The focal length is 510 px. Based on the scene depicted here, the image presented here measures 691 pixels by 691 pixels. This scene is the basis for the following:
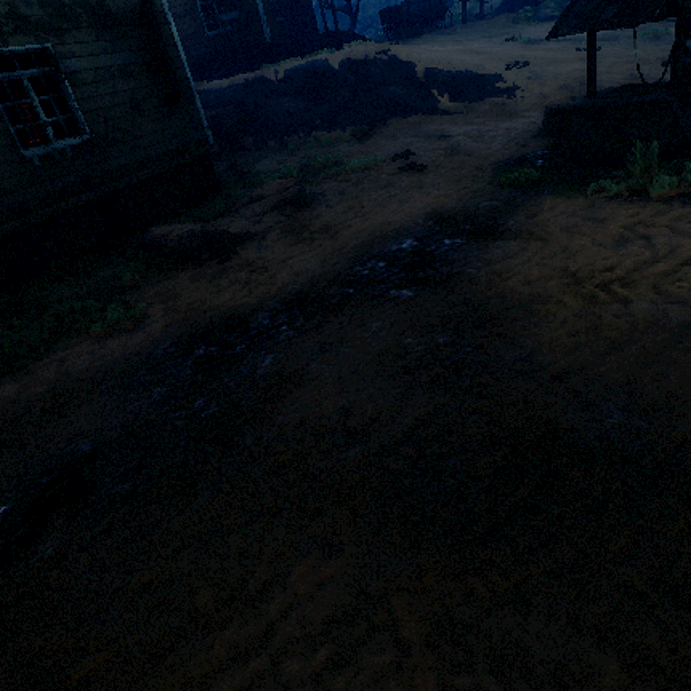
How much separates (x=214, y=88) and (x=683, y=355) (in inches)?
763

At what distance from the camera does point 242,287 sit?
6.32 meters

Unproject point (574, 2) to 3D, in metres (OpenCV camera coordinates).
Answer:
(3.29, -4.94, 7.15)

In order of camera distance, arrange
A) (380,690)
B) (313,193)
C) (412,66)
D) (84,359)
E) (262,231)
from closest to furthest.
(380,690)
(84,359)
(262,231)
(313,193)
(412,66)

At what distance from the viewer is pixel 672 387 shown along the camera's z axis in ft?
9.82

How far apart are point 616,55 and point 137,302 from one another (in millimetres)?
15746

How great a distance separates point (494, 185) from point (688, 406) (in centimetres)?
563

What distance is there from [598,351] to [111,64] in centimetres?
1025

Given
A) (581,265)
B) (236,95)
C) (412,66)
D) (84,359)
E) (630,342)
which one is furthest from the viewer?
(236,95)

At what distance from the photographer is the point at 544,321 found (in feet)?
13.4

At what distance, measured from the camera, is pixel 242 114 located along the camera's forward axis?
17.6 m

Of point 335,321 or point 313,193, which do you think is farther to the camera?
point 313,193

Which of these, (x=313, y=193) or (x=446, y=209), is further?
(x=313, y=193)

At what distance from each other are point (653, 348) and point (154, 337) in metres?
4.69

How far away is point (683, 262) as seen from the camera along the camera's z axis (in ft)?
14.2

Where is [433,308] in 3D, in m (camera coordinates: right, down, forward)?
(0.82, -0.35, 4.73)

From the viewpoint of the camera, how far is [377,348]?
4.28 metres

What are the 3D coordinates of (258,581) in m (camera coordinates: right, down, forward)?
(-0.43, 1.17, 2.60)

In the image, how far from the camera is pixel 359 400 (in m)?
3.75

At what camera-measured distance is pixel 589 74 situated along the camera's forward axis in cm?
770

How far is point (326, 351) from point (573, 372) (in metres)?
2.01

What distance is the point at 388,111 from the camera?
15.4 m
